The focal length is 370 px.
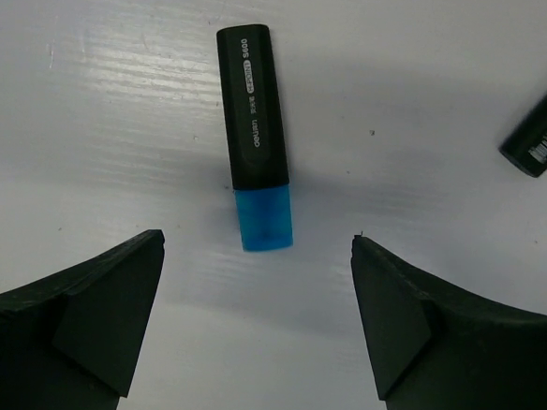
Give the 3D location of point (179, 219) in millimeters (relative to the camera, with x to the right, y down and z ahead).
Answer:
(-49, 8, 193)

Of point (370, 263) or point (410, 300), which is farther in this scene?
point (370, 263)

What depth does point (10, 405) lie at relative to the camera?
6.8 centimetres

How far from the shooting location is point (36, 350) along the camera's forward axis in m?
0.071

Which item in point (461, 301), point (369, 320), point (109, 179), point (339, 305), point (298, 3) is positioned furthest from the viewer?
point (339, 305)

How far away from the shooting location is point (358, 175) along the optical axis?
0.187 m

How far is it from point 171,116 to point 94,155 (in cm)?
4.5

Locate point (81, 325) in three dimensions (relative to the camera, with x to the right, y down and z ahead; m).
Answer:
(-0.046, 0.029, 0.087)

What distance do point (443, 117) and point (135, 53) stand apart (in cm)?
15.1

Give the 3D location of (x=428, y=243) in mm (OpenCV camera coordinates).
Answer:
(83, 21, 197)

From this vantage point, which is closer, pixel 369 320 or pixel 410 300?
pixel 410 300

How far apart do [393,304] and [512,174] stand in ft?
0.443

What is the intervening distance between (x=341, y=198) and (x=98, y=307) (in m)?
0.128

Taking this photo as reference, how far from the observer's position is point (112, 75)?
0.568 feet

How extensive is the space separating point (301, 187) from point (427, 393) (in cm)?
12.3

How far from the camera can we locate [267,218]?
7.00 inches

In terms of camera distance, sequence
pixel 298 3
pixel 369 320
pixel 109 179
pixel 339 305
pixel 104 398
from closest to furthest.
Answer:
pixel 104 398
pixel 369 320
pixel 298 3
pixel 109 179
pixel 339 305

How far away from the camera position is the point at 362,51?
17.1 centimetres

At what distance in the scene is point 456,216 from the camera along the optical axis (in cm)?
19.3

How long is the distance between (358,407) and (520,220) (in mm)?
144

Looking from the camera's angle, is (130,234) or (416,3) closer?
(416,3)

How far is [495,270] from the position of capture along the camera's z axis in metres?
0.202

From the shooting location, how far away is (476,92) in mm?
176
